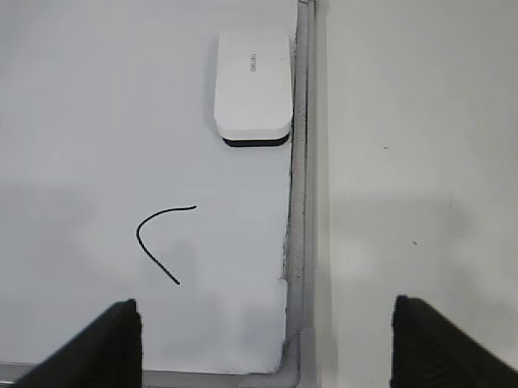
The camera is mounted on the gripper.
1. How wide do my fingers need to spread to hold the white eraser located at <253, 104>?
6.1cm
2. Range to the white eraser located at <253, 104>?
39.3cm
